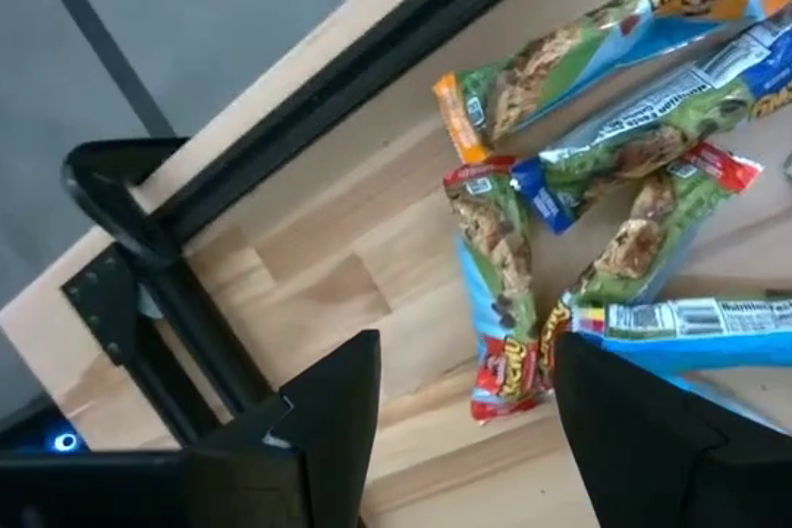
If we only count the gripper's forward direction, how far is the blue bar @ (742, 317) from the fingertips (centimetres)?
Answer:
7.2cm
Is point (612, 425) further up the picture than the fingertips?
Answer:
no
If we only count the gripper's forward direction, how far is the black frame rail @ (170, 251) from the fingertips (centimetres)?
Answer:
15.8cm
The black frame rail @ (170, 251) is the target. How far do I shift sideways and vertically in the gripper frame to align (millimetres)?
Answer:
left by 154mm; down by 27mm
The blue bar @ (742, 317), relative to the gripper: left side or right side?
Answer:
right
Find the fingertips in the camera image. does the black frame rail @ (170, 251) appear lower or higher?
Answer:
higher
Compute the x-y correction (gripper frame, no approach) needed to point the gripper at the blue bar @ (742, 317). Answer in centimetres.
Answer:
right by 11.5cm; down by 2.6cm
